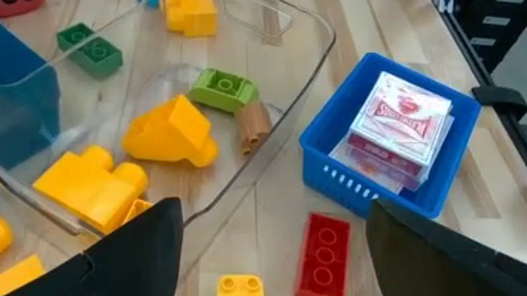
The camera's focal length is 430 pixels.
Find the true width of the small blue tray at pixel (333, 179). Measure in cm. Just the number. 11.3
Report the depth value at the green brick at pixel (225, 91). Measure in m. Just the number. 0.403
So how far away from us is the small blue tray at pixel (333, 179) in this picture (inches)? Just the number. 13.5
